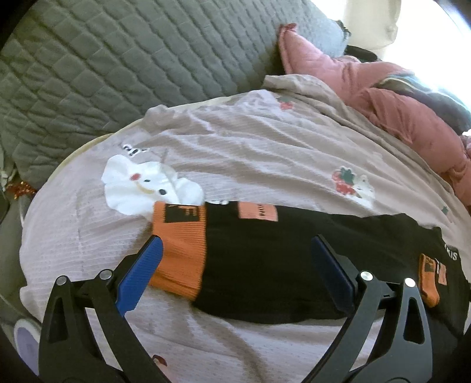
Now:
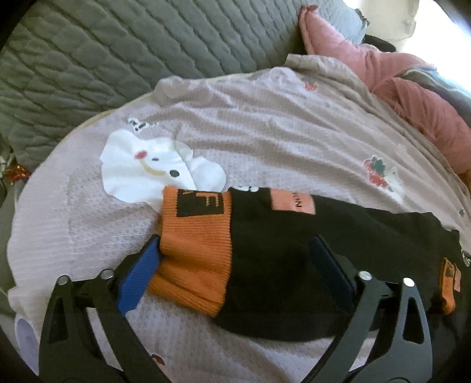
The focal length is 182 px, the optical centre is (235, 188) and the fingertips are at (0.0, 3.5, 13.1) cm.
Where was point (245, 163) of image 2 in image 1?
[220, 182]
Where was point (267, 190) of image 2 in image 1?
[235, 203]
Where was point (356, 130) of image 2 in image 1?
[326, 145]
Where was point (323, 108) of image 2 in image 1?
[294, 127]
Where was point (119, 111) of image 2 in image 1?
[114, 137]
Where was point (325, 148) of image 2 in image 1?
[293, 164]
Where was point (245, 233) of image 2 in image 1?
[217, 237]
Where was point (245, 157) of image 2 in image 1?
[220, 177]
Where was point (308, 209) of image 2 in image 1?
[270, 217]
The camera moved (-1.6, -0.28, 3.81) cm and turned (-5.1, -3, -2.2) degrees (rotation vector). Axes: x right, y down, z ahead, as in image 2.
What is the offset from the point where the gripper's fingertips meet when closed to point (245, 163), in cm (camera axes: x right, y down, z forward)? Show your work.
Same point in image 1: (220, 182)
Lens distortion: small
Corrected for the turn = (220, 182) rotated by (5.1, 3, 2.2) degrees = (230, 165)
Disparity in x = 230 - 245 = -15 px
Pixels from centre = 230 - 235 = -5 px
Depth = (focal length * move right - pixels from centre * move ahead) / disparity = (182 * (-1.6) - (-5) * 3.81) / (-15) = (-291.2 - (-19.05)) / (-15) = -272.15 / (-15) = 18.1 cm
Right of the camera = (x - centre x) * depth / focal length = (245 - 235) * 18.1 / 182 = 1.0 cm
Down from the camera = (y - centre y) * depth / focal length = (163 - 188) * 18.1 / 182 = -2.5 cm
From the fingertips = (right, down, depth) - fingertips = (1.0, -2.5, 18.1) - (0.0, 3.5, 13.1) = (1.0, -6.0, 5.0) cm
Is that point where the fingertips would close? no
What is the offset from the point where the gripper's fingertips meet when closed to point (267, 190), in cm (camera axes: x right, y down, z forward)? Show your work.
Same point in image 1: (235, 203)
Lens distortion: small
Corrected for the turn = (235, 203) rotated by (5.1, 3, 2.2) degrees = (244, 187)
Disparity in x = 244 - 267 = -23 px
Pixels from centre = 244 - 235 = 9 px
Depth = (focal length * move right - pixels from centre * move ahead) / disparity = (182 * (-1.6) - 9 * 3.81) / (-23) = (-291.2 - 34.29) / (-23) = -325.49 / (-23) = 14.2 cm
Right of the camera = (x - centre x) * depth / focal length = (267 - 235) * 14.2 / 182 = 2.5 cm
Down from the camera = (y - centre y) * depth / focal length = (190 - 188) * 14.2 / 182 = 0.2 cm
From the fingertips = (right, down, depth) - fingertips = (2.5, 0.2, 14.2) - (0.0, 3.5, 13.1) = (2.5, -3.3, 1.1) cm
Is that point where the fingertips would close? no
